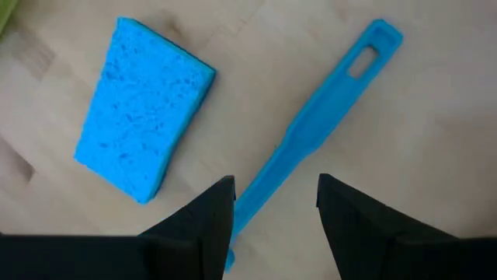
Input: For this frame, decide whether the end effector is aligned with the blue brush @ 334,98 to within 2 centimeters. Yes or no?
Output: no
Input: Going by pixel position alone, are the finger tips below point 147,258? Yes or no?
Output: no
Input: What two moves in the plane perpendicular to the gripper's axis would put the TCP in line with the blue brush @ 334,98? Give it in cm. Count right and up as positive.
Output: 3.5, 3.0
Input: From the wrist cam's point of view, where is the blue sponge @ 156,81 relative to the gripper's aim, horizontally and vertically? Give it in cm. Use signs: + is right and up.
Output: -6.7, 3.7
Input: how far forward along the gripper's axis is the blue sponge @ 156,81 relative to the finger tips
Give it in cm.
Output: 5.8
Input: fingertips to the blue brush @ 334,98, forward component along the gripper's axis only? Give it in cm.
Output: 3.7
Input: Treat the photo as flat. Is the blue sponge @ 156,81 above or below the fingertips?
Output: above
